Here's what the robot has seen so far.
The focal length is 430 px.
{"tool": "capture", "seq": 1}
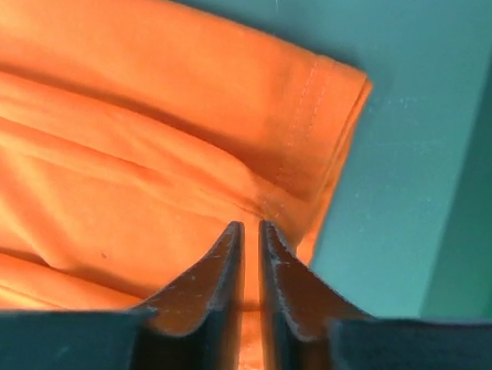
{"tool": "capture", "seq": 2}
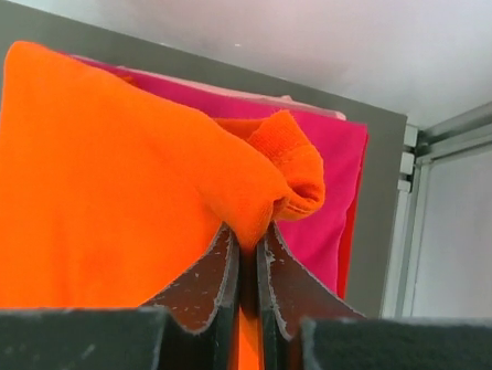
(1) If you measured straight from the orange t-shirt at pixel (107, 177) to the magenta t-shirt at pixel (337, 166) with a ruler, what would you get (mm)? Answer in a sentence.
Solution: A string stretched from the orange t-shirt at pixel (107, 177) to the magenta t-shirt at pixel (337, 166) would measure 170 mm.
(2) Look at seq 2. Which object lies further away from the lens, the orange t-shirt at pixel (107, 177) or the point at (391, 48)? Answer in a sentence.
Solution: Comparing the orange t-shirt at pixel (107, 177) with the point at (391, 48), the object at greater depth is the point at (391, 48).
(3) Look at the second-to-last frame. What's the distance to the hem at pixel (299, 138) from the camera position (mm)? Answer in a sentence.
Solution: The range from the camera to the hem at pixel (299, 138) is 156 mm.
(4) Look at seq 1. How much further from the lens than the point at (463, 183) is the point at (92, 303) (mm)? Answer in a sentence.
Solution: The front-to-back separation from the point at (463, 183) back to the point at (92, 303) is 31 mm.
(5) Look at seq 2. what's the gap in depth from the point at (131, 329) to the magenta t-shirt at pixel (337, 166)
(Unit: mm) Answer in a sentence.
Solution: Depth-wise, the magenta t-shirt at pixel (337, 166) exceeds the point at (131, 329) by 275 mm.
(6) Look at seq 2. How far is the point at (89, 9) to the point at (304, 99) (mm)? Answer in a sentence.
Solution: The estimated distance from the point at (304, 99) to the point at (89, 9) is 199 mm.
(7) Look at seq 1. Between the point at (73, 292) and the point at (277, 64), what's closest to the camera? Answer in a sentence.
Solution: Between the point at (73, 292) and the point at (277, 64), the one that comes first in depth is the point at (277, 64).
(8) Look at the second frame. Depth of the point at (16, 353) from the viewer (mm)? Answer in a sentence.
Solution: Along the camera's viewing axis, the point at (16, 353) is 34 mm out.
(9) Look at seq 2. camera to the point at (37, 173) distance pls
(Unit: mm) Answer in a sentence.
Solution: The range from the camera to the point at (37, 173) is 221 mm.
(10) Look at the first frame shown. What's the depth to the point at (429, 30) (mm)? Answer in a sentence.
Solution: Looking through the camera, the point at (429, 30) is about 144 mm away.
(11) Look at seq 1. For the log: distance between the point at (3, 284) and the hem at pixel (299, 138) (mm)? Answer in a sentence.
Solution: The actual distance between the point at (3, 284) and the hem at pixel (299, 138) is close to 146 mm.
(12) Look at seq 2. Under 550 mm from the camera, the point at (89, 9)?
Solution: Yes.
